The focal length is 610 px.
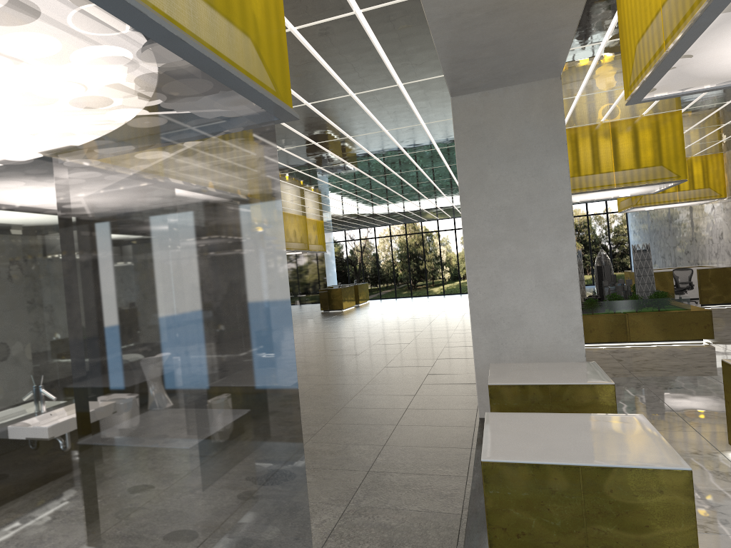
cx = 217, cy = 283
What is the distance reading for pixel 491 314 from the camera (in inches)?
395

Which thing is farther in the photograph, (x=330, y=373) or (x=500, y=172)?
(x=330, y=373)

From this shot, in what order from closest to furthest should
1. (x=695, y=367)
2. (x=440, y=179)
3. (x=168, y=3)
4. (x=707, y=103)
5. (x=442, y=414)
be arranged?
(x=168, y=3) < (x=442, y=414) < (x=695, y=367) < (x=707, y=103) < (x=440, y=179)

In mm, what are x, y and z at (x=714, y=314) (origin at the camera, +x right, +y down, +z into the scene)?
(17298, 1080, 21190)

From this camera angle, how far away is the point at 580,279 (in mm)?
18529

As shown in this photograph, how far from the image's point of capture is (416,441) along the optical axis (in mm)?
9131

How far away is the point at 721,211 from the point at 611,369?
17.0 m

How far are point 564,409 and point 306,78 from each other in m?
6.33

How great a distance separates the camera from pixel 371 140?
51.1 ft

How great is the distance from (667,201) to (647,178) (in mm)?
11178

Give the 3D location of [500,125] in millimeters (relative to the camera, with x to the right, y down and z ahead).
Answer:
(4591, -2546, 9853)

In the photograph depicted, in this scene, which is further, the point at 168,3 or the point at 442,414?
the point at 442,414

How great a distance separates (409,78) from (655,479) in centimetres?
824

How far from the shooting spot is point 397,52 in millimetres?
9321

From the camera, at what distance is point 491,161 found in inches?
391

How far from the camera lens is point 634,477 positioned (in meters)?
4.15

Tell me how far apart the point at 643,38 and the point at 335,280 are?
45.3m

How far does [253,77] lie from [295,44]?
16.9 feet

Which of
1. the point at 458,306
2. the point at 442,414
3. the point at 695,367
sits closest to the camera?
the point at 442,414

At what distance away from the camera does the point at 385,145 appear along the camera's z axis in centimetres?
1648

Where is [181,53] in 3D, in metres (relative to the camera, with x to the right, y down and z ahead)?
(-0.18, -1.20, 3.18)

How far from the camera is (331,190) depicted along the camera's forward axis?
24556 millimetres

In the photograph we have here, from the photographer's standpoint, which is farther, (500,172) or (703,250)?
(703,250)
